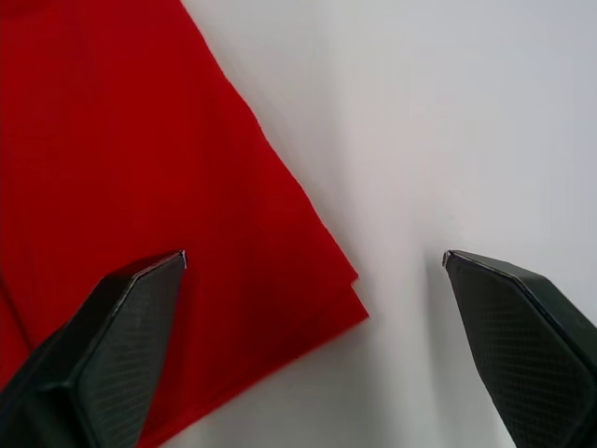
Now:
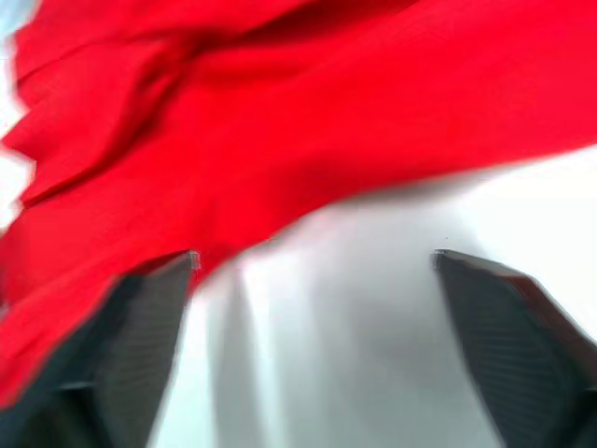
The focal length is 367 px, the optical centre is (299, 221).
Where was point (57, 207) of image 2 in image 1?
out of view
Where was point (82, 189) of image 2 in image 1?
out of view
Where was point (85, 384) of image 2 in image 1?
on the gripper
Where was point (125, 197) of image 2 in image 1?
out of view
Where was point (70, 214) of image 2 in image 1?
out of view
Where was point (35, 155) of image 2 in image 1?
out of view
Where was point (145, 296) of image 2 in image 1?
on the gripper
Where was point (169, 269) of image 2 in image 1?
on the gripper
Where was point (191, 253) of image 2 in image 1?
on the gripper
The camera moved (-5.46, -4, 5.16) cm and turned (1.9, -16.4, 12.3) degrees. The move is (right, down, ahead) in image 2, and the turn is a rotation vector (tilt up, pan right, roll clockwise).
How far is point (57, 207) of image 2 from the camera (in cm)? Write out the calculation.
Match in image 1: out of view, so can't triangulate
Estimated depth ≈ 15.4 cm
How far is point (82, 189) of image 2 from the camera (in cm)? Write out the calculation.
Match in image 1: out of view, so can't triangulate
Estimated depth ≈ 15.2 cm
